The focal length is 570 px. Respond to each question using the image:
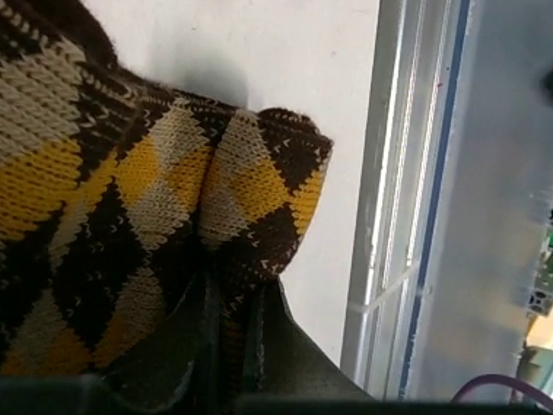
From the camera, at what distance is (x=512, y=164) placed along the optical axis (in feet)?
1.46

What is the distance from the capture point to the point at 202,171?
0.426ft

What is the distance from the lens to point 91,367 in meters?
0.11

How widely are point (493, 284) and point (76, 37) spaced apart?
0.49 meters

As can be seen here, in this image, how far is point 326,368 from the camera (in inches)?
3.30

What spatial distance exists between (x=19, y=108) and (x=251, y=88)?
0.300ft

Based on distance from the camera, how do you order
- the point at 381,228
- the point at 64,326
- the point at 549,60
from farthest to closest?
the point at 549,60, the point at 381,228, the point at 64,326

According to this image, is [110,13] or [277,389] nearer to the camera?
[277,389]

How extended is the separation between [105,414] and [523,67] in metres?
0.41

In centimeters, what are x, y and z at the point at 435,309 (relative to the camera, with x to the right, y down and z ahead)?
(10.1, 6.4, 36.2)

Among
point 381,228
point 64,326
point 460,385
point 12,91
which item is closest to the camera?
point 12,91

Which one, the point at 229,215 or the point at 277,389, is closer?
the point at 277,389

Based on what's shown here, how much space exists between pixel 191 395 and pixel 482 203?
0.35 metres

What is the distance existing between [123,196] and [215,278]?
0.03 metres

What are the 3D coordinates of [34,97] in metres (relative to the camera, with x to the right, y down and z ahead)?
(-0.032, -0.014, 0.074)

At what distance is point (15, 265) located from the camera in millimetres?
85

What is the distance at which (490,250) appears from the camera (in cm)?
46.1

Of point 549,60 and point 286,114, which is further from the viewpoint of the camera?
point 549,60

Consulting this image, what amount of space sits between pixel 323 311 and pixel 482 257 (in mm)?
244

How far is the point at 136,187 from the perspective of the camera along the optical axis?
0.391 ft

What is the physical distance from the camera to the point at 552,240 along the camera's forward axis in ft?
2.58

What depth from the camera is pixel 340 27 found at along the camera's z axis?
0.19 meters

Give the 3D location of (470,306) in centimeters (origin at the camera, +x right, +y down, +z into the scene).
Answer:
(15.4, 7.8, 45.3)
